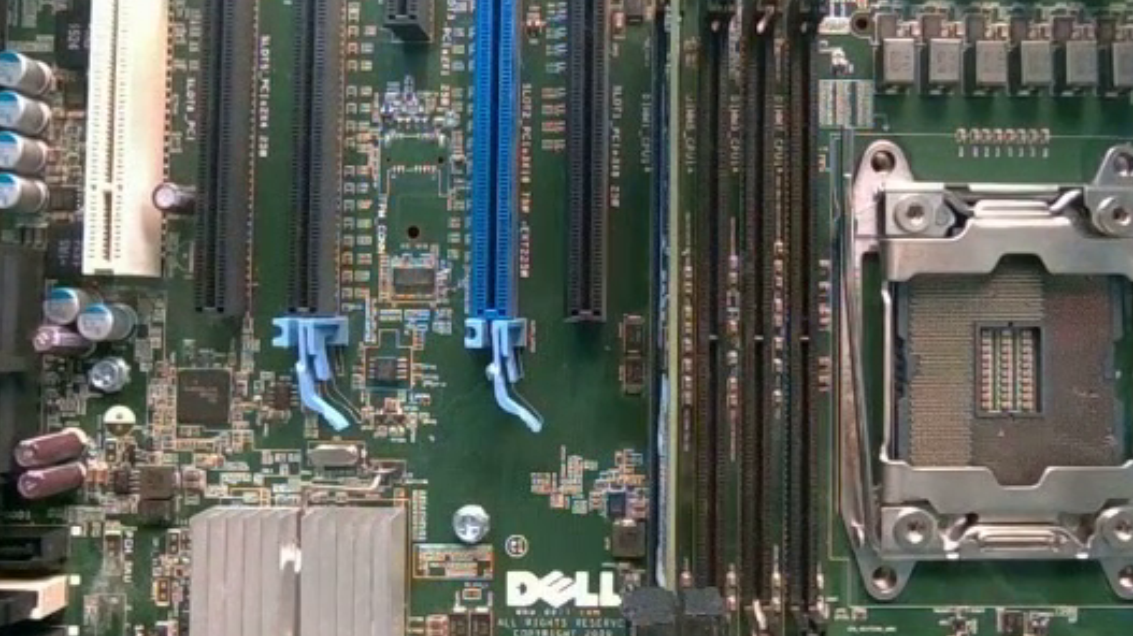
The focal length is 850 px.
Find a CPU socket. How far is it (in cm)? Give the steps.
Location: (1015, 422)
Edges: (1021, 185), (1021, 559)
Size in pixels = 559 - 185 = 374 px
Physical size ~ 8.4 cm
Depth = focal length * physical size / size in pixels = 850 * 8.4 / 374 = 19.1 cm
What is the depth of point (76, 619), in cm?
19.0
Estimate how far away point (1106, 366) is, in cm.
19.1
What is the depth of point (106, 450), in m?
0.191
